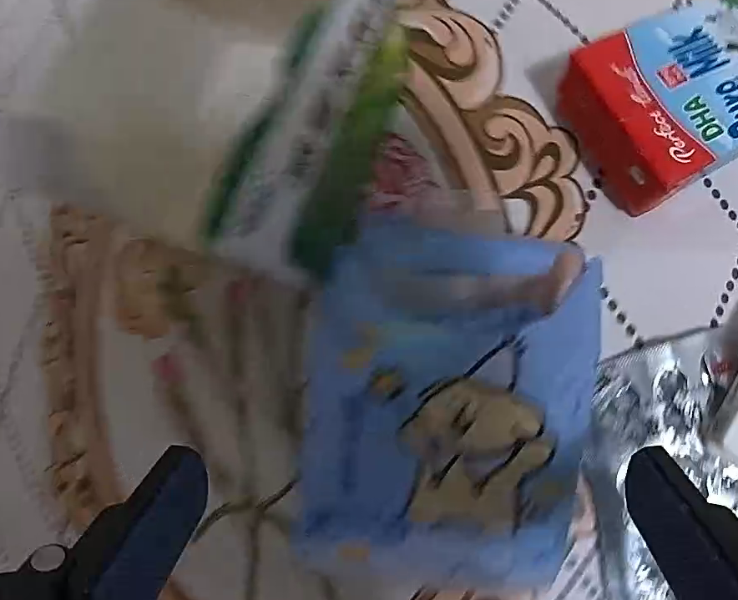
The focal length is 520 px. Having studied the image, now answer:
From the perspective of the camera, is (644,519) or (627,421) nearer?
(644,519)

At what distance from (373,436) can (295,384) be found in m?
0.041

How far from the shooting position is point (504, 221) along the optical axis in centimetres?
14.6

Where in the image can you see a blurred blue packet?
[452, 401]

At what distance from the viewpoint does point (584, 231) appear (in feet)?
0.464

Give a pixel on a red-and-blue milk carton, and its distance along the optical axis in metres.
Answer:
[685, 100], 0.123 metres

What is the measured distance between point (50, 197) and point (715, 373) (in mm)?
253

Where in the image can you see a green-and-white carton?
(276, 100)

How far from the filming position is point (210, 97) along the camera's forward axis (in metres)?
0.171

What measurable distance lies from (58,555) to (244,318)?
0.330ft

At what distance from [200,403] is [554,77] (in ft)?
0.514

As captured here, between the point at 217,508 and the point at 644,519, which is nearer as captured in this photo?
the point at 644,519

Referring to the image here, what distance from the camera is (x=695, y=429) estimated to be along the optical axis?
0.126 meters

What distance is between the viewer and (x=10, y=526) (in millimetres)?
169

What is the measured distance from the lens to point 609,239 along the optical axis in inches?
5.49

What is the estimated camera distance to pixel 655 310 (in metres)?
0.134

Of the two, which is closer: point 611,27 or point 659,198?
point 659,198

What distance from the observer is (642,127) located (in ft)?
0.408

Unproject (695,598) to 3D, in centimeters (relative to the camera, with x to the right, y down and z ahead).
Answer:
(5.5, 5.3, 6.4)

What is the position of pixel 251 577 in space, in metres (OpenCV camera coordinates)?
(-0.040, 0.091, 0.148)
